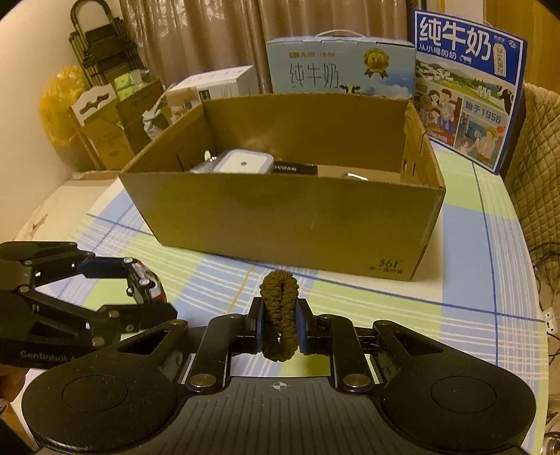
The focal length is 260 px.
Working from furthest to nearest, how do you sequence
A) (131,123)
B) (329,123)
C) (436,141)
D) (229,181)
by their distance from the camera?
(131,123) → (436,141) → (329,123) → (229,181)

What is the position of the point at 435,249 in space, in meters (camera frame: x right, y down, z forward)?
(0.195, 0.009, 0.285)

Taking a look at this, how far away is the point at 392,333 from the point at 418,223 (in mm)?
151

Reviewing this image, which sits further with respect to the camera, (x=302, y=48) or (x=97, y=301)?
(x=302, y=48)

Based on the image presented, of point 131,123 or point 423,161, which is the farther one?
point 131,123

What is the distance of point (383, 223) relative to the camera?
0.689ft

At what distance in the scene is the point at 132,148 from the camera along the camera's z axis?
102.5 centimetres

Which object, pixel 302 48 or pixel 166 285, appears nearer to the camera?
pixel 166 285

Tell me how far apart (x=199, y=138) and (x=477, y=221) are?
1.485 feet

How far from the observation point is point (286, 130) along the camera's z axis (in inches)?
15.32

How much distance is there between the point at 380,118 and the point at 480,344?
12.55 inches

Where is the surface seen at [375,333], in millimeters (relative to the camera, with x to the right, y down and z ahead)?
(34, 32, 84)

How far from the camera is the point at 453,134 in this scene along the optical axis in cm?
40.0

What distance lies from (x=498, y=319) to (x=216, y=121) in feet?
1.64

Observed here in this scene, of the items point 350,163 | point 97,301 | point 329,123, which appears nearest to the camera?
point 97,301

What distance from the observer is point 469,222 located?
0.995 feet

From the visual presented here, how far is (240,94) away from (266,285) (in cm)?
47.5

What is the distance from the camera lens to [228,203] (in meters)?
0.24

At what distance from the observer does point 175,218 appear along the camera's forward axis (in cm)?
28.7

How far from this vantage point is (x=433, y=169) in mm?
191

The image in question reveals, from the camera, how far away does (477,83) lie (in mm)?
293

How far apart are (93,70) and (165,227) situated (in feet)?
5.58

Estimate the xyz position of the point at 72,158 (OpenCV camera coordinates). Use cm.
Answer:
(-133.0, -53.6, 122.8)
